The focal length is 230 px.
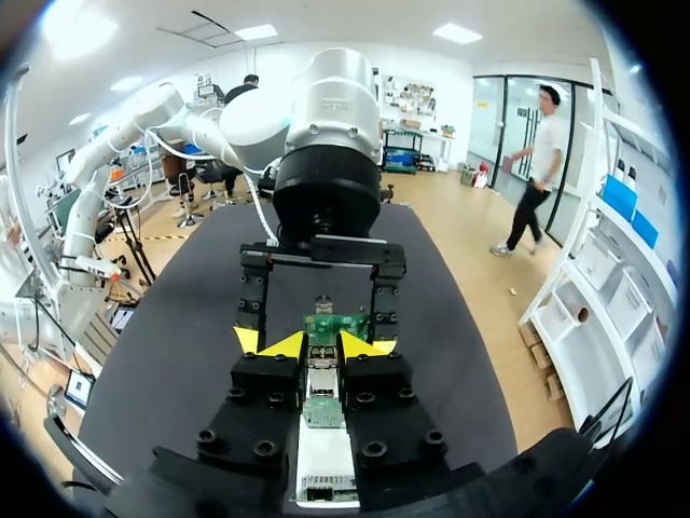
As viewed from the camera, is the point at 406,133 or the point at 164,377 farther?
the point at 406,133

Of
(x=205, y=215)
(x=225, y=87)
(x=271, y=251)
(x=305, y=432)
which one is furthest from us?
(x=225, y=87)

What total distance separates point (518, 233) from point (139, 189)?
6.338 metres

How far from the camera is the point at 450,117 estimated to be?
11.057 ft

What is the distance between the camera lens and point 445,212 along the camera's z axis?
94.19 inches

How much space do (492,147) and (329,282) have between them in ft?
14.667

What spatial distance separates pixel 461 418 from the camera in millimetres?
205

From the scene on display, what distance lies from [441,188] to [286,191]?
11.458 ft

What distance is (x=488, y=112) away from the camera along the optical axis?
287.2 cm

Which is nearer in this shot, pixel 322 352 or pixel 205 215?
pixel 322 352

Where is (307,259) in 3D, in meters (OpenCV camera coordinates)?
(-0.019, 0.006, 0.183)

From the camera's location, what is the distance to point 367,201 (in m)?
0.132

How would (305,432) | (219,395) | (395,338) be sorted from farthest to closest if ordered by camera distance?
1. (219,395)
2. (305,432)
3. (395,338)

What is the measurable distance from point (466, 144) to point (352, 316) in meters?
4.953

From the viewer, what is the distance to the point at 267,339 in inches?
12.91

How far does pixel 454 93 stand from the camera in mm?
3072

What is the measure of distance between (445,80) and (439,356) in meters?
4.704

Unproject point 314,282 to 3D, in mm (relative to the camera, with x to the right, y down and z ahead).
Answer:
(-32, 59, 436)

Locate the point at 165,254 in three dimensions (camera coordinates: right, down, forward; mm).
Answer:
(-1626, 25, 1815)

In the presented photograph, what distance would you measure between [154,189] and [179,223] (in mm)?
2231

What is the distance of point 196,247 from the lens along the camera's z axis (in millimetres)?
529

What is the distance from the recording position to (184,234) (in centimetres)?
209.8

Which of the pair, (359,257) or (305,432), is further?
(305,432)
